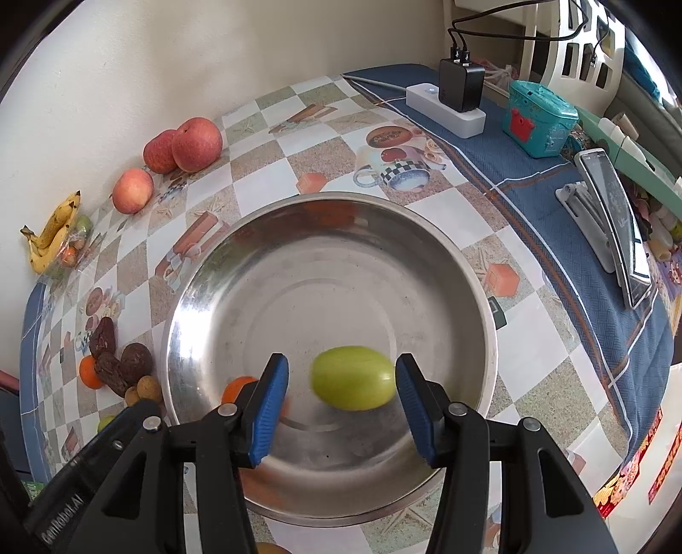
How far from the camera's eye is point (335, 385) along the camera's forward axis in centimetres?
13.0

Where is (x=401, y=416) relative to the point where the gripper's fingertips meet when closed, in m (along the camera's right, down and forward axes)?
(0.039, 0.044, 0.025)

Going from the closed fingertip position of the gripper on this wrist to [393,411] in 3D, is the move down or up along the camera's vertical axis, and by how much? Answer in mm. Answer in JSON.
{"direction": "down", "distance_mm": 41}

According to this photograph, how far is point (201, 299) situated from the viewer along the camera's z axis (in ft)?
0.636

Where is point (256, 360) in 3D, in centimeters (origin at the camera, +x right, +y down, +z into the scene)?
(-6.3, 5.1, 18.6)

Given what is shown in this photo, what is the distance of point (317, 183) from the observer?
24.1 centimetres

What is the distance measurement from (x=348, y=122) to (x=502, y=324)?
279 mm

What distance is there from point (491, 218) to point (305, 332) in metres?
0.186

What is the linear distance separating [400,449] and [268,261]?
17.6 centimetres

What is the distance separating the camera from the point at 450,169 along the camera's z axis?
0.226 m

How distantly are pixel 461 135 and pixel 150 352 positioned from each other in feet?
1.385

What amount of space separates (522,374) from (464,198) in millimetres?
160

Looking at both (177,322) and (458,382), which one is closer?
(458,382)

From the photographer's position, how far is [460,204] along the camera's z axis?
0.210 meters

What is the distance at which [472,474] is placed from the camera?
4.7cm

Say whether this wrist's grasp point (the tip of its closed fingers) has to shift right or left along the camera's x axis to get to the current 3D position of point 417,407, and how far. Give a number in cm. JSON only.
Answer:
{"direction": "right", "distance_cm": 2.6}

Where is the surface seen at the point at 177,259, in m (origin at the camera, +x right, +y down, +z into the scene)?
(-0.171, -0.036, 0.237)

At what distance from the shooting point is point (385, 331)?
0.591ft

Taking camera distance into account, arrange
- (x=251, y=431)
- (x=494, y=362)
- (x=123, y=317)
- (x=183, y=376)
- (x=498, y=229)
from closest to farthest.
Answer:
(x=251, y=431) < (x=494, y=362) < (x=183, y=376) < (x=498, y=229) < (x=123, y=317)

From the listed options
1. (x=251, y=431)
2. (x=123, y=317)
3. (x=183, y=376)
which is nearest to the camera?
(x=251, y=431)

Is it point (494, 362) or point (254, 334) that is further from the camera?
point (254, 334)

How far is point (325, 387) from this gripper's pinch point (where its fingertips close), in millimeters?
16

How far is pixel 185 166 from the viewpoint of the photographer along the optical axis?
0.279 metres

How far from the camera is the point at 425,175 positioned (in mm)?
228

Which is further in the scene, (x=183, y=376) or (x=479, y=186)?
(x=479, y=186)

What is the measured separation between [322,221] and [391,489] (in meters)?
0.197

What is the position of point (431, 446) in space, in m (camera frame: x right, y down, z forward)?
(0.027, 0.045, 0.064)
